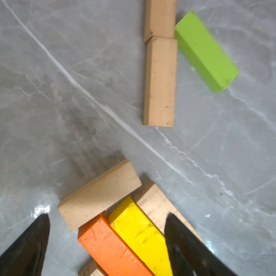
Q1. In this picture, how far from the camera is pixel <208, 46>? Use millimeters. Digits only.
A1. 165

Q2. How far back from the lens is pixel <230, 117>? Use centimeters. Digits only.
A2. 19.2

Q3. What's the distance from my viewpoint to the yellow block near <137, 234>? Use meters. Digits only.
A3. 0.148

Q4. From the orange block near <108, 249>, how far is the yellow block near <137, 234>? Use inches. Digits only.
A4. 1.1

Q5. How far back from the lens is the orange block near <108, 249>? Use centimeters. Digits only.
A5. 14.0

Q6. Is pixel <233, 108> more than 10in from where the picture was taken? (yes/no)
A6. No

